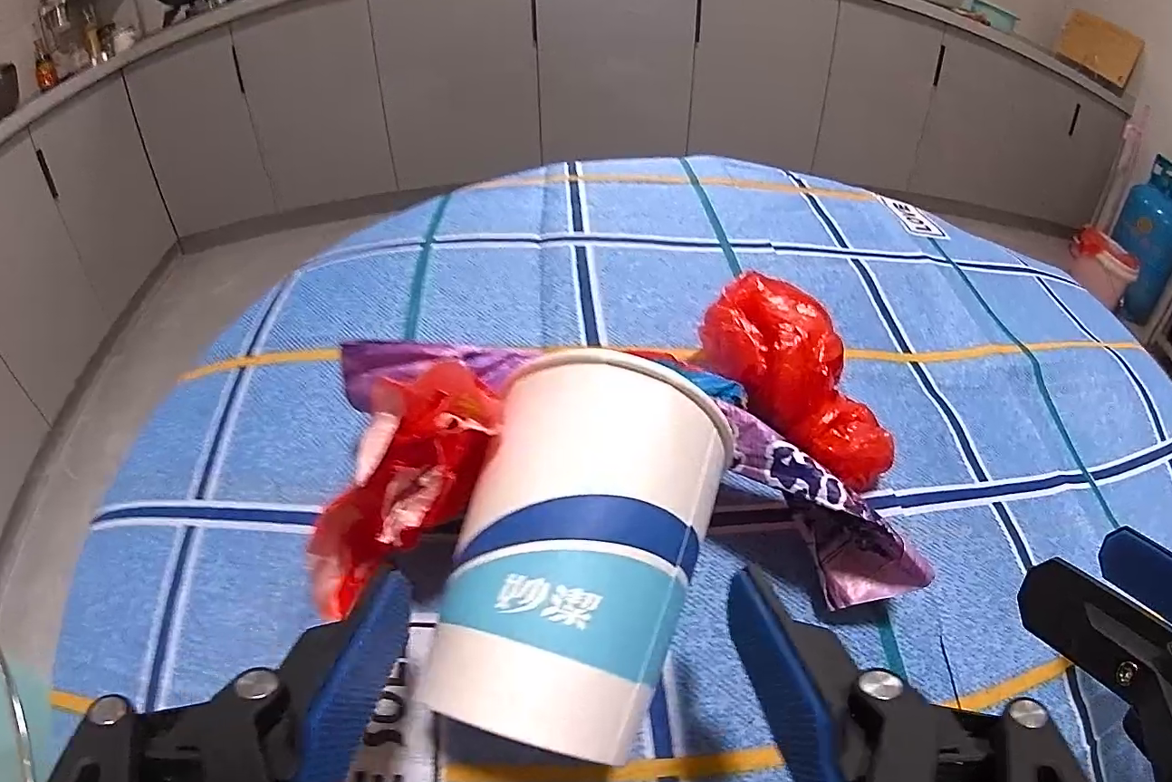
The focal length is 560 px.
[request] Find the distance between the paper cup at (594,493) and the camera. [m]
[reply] 0.116 metres
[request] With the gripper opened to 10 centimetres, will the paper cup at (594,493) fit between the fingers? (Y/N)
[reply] Y
